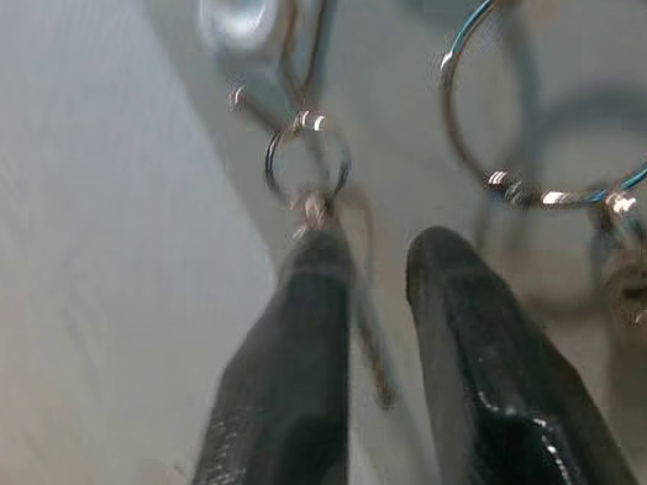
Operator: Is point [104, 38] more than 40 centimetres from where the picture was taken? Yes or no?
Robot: no
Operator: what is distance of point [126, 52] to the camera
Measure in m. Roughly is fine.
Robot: about 0.20 metres
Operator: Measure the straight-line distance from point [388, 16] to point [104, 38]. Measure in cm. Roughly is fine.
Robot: about 15 centimetres
